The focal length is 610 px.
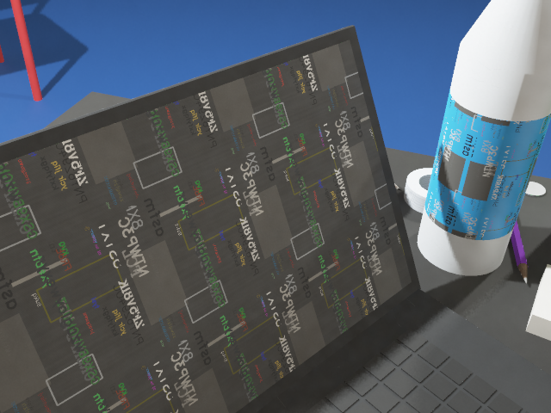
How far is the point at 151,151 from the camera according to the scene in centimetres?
34.0

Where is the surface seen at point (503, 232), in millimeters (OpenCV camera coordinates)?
(187, 22, 497)

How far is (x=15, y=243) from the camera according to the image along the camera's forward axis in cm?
29.7

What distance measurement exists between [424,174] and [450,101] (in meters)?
0.157

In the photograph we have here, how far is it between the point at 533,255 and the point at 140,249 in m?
0.370

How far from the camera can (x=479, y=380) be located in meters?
0.417

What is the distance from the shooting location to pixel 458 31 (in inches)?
104.71

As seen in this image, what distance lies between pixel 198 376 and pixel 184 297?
0.050 m

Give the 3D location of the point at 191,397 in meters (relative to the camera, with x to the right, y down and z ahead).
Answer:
(-0.050, 0.115, 0.362)

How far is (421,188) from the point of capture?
58.9 centimetres

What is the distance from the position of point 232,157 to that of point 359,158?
11.0 centimetres

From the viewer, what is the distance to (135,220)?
1.102 ft

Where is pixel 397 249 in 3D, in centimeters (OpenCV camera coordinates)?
(9.4, 3.3, 47.0)

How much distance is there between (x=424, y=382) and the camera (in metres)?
0.416

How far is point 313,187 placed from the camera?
1.362ft

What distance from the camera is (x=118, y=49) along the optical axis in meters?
2.404

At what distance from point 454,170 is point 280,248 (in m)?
0.165
